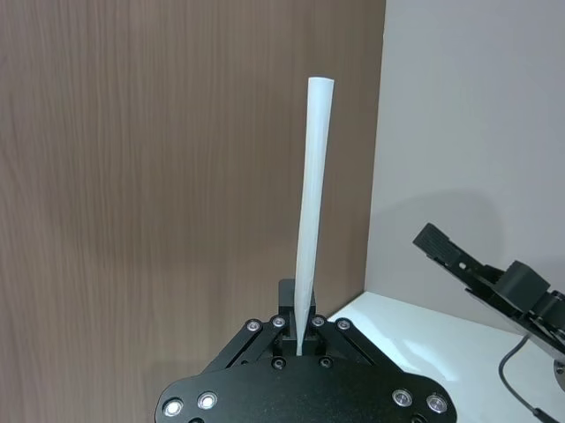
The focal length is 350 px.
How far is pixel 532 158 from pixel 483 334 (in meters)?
0.386

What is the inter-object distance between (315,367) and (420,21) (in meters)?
0.750

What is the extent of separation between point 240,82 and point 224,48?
4.3 cm

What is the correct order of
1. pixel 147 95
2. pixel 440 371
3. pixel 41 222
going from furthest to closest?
pixel 440 371, pixel 147 95, pixel 41 222

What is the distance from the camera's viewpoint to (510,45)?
1.989ft

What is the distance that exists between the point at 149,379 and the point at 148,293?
0.325 ft

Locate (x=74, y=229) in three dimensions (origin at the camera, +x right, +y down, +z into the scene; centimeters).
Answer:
(-17.5, 1.4, 29.1)

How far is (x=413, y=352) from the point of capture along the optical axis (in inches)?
25.08

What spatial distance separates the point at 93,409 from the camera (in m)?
0.327

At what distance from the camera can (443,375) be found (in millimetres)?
578

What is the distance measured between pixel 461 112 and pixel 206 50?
52.2 centimetres

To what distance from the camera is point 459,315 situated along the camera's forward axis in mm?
758

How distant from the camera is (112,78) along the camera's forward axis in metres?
0.298

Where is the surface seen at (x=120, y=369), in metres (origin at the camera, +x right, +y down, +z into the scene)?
(-0.161, 0.157, 0.344)

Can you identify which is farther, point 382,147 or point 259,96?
point 382,147

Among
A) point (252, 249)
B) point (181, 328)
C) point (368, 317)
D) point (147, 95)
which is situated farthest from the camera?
point (368, 317)

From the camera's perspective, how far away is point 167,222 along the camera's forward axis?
0.364 meters

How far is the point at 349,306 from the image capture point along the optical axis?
79.6 cm

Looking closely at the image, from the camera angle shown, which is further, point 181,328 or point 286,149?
point 286,149

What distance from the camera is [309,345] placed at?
5.98 inches

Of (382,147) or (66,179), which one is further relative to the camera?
(382,147)

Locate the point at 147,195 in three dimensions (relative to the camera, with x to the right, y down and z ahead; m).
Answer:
(-0.132, -0.018, 0.342)

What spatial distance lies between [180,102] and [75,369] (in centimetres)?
27.1
